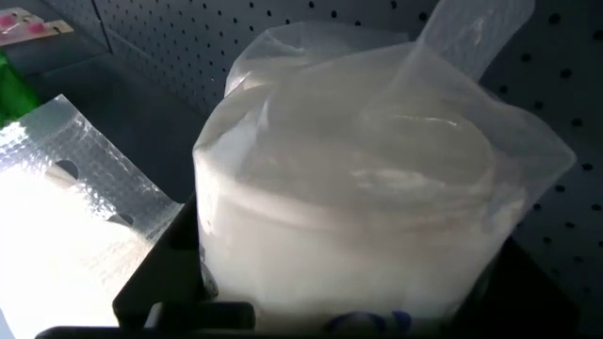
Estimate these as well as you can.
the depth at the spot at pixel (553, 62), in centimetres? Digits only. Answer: 20.8
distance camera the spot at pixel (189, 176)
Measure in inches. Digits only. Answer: 17.4
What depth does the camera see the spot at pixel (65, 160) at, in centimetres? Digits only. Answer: 20.3
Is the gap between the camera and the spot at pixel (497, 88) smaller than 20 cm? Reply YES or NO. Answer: NO
